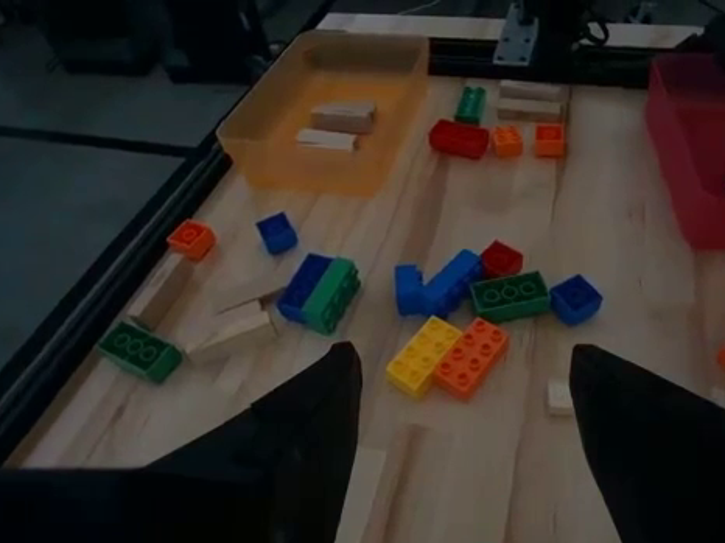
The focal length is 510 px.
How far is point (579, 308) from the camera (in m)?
0.418
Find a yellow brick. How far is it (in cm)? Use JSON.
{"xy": [411, 366], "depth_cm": 39.8}
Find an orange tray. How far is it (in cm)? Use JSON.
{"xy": [338, 67], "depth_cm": 72.0}
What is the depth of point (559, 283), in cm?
46.4
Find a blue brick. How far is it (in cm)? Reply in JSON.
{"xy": [310, 271], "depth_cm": 46.2}
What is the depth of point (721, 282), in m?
0.452
